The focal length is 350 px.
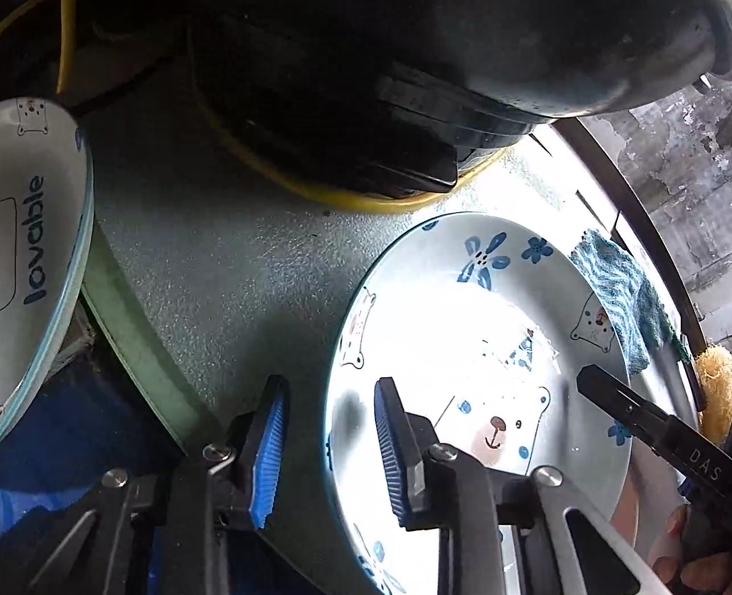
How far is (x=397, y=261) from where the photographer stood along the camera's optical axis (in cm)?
13.6

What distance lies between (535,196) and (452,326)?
0.15 m

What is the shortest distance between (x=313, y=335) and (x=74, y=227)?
0.11 meters

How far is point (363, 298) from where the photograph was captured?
11.9 cm

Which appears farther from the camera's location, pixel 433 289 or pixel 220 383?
pixel 433 289

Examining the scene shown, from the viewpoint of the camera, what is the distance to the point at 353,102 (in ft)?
0.38

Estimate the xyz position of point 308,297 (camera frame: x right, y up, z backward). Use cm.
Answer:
(-2.5, 0.0, -15.0)

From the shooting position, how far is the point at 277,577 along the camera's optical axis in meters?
0.12

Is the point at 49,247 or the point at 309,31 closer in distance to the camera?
the point at 309,31

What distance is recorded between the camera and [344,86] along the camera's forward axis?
0.11 m

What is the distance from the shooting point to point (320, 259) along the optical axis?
159 millimetres

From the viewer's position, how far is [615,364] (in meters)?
0.17

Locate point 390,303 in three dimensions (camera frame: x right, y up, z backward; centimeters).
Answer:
(1.0, -0.2, -14.5)

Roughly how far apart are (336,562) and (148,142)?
22.3cm

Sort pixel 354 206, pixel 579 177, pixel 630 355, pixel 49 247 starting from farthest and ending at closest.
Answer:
pixel 579 177 > pixel 630 355 > pixel 354 206 > pixel 49 247

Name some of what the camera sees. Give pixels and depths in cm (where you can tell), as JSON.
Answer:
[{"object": "big black lidded cooker", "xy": [395, 33], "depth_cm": 7.9}, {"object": "blue mat", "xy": [53, 460]}]

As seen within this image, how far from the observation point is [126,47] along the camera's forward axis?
0.523 feet

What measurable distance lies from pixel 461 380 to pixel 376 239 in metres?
0.08
